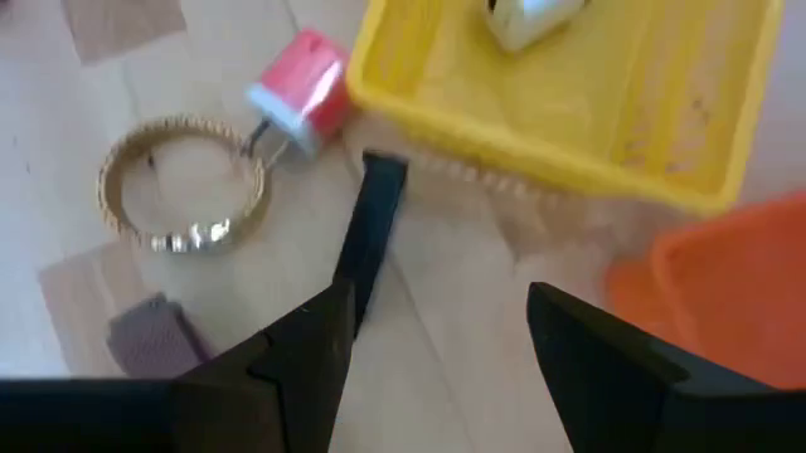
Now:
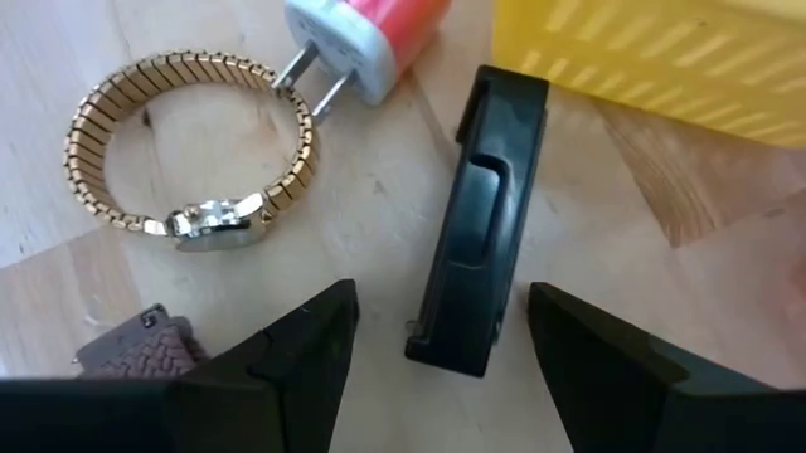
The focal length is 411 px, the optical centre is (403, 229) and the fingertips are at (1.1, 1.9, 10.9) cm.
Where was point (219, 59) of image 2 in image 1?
[202, 124]
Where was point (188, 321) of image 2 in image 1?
[180, 305]
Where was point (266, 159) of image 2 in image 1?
[236, 191]
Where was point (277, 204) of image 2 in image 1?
[241, 229]
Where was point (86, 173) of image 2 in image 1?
[111, 201]
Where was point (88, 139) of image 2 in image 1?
[111, 178]
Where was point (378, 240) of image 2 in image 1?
[311, 249]
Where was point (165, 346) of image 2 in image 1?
[165, 323]
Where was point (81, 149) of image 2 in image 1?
[107, 186]
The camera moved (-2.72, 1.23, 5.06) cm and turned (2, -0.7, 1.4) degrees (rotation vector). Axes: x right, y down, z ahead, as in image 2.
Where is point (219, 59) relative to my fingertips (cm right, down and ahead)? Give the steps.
In image 1: (202, 124)
Lens distortion: small
Without the rotation = (202, 124) rotated by (-2, 0.7, -1.4) degrees = (207, 145)
Parallax in y = 145 − 59 = 86 px
Pixels from centre = 145 − 229 = -84 px
Depth = (focal length × move down − pixels from centre × move ahead) / parallax = (411 × 1.23 − (-84) × 5.06) / 86 = (505.53 − (-425.04)) / 86 = 930.57 / 86 = 10.8 cm
Right of the camera = (x − centre x) × depth / focal length = (219 − 403) × 10.8 / 411 = -4.8 cm
Down from the camera = (y − centre y) × depth / focal length = (59 − 229) × 10.8 / 411 = -4.5 cm
From the fingertips = (right, down, depth) − fingertips = (-4.8, -4.5, 10.8) − (1.1, 1.9, 10.9) = (-5.9, -6.4, -0.1) cm
Is that point where the fingertips would close? no
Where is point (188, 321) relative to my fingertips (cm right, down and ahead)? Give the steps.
In image 1: (180, 305)
Lens distortion: small
Without the rotation = (180, 305) rotated by (-2, 0.7, -1.4) degrees = (187, 325)
Parallax in y = 325 − 321 = 4 px, too small to triangulate
Depth ≈ 10.8 cm
Right of the camera = (x − centre x) × depth / focal length = (188 − 403) × 10.8 / 411 = -5.6 cm
Down from the camera = (y − centre y) × depth / focal length = (321 − 229) × 10.8 / 411 = 2.4 cm
From the fingertips = (right, down, depth) − fingertips = (-5.6, 2.4, 10.8) − (1.1, 1.9, 10.9) = (-6.7, 0.5, -0.1) cm
Is that point where the fingertips would close? no
